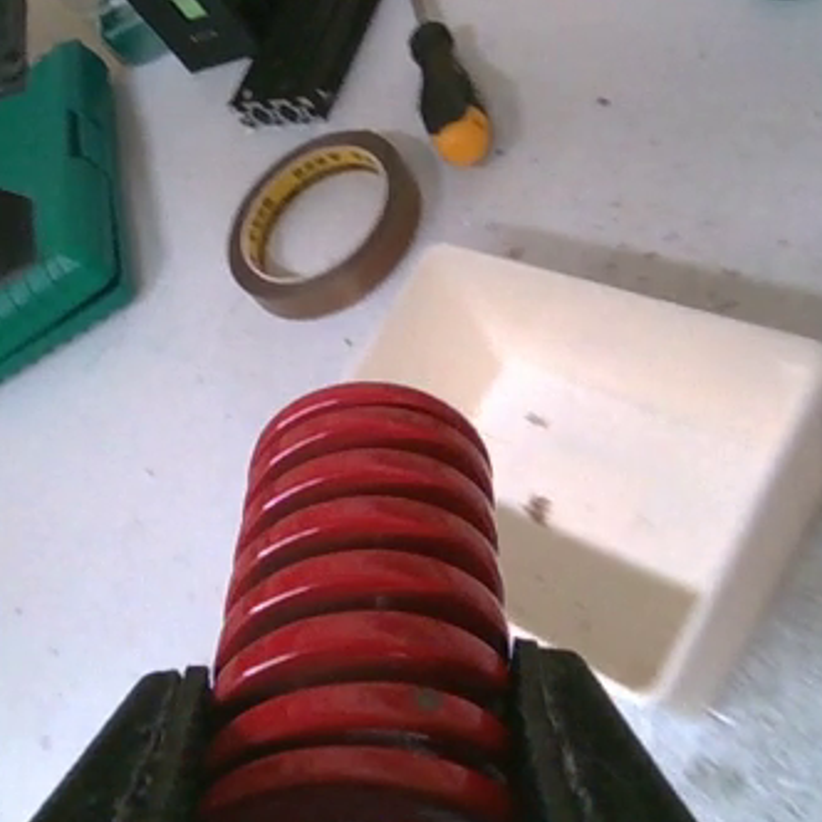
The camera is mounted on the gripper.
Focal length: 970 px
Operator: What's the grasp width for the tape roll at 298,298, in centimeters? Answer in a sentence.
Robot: To grasp the tape roll at 298,298, the gripper must open about 9.8 cm.
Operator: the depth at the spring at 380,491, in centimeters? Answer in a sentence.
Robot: The z-distance from the camera to the spring at 380,491 is 10.2 cm.
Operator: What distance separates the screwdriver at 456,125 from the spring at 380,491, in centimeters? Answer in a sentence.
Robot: The direct distance between the screwdriver at 456,125 and the spring at 380,491 works out to 35.9 cm.
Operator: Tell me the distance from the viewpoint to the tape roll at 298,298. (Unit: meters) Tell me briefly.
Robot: The tape roll at 298,298 sits 0.448 m from the camera.
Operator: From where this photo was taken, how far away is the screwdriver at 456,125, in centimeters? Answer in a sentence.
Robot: Seen from the camera, the screwdriver at 456,125 lies at a depth of 43.5 cm.
